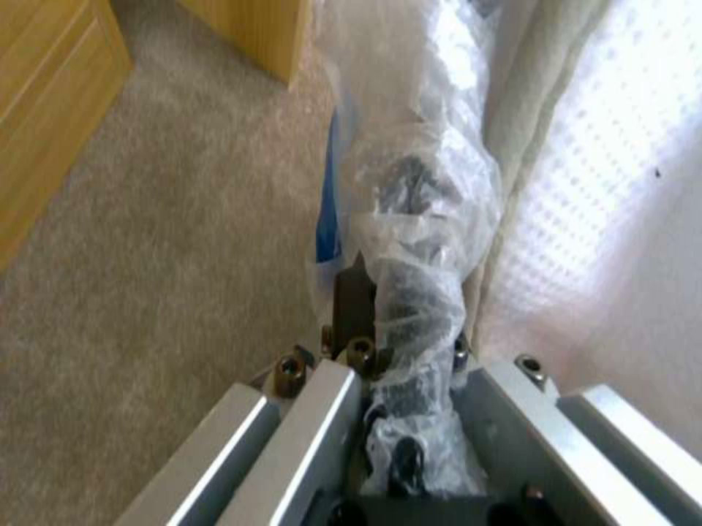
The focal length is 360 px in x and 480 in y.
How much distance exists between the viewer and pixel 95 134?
0.38 meters

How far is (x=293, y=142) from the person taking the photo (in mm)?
448

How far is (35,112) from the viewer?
1.008 ft

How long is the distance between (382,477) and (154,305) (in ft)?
1.14

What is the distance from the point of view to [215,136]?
0.42 m

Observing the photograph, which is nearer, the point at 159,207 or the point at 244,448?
the point at 244,448

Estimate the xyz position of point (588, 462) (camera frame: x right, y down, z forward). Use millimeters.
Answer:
(47, 29, 69)

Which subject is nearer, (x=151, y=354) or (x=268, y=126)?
(x=151, y=354)

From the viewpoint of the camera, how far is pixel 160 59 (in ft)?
1.37

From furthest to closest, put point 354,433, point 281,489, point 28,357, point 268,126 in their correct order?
point 268,126 → point 28,357 → point 354,433 → point 281,489

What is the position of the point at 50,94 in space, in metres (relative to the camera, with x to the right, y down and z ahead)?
(-0.267, -0.114, 0.315)

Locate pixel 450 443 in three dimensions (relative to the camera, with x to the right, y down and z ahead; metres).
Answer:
(0.028, 0.036, 0.096)

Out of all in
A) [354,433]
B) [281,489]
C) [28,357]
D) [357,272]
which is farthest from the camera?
[28,357]

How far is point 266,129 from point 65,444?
0.32 metres

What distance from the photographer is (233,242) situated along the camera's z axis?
40.2cm

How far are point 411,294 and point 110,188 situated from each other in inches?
15.34

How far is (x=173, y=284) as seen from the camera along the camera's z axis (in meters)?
0.38

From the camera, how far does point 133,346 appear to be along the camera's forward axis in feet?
1.16

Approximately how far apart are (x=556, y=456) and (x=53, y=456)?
41.0cm

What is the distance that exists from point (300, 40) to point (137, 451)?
38.3cm

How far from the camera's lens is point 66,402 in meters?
0.33

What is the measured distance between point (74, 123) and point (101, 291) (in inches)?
5.10
